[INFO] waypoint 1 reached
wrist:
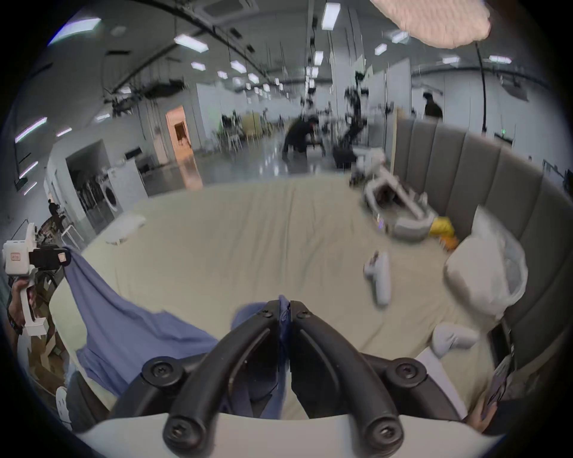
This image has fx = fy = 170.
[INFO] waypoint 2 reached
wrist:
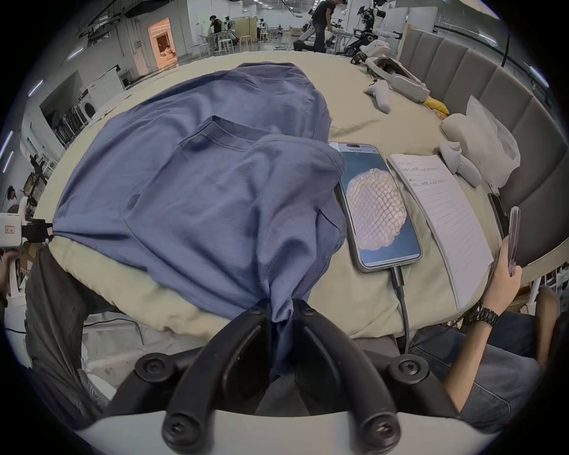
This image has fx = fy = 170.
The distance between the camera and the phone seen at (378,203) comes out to 0.146 metres.
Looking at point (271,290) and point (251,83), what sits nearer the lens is point (271,290).
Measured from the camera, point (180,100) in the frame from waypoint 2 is 0.227 metres away.
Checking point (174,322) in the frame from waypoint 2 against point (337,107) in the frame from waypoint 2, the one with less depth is point (174,322) in the frame from waypoint 2.
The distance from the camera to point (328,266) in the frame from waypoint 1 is 0.399 metres.
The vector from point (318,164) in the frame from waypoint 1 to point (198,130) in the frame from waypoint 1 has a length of 5.682 metres.
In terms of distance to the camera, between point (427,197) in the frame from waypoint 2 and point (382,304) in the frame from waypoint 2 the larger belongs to point (427,197) in the frame from waypoint 2.
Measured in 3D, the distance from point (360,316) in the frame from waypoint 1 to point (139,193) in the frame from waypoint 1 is 3.179 metres.
